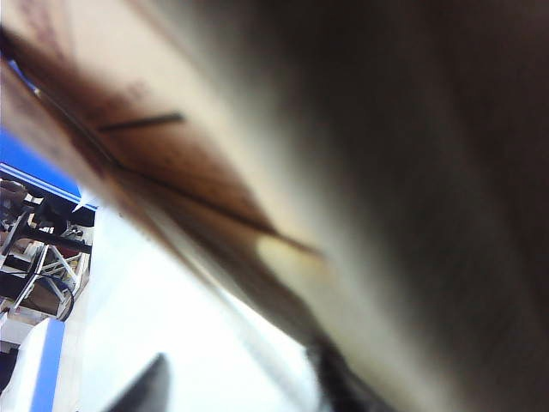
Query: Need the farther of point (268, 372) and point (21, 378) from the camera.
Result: Point (21, 378).
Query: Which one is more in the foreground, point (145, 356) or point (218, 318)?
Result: Point (218, 318).
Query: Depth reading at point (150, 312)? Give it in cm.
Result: 23.3 centimeters.
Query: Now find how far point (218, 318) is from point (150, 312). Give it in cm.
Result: 8.0 centimeters.
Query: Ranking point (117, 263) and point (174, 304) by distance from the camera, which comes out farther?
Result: Point (117, 263).
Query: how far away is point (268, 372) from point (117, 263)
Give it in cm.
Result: 23.5 centimeters.
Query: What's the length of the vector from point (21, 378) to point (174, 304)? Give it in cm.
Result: 33.8 centimeters.
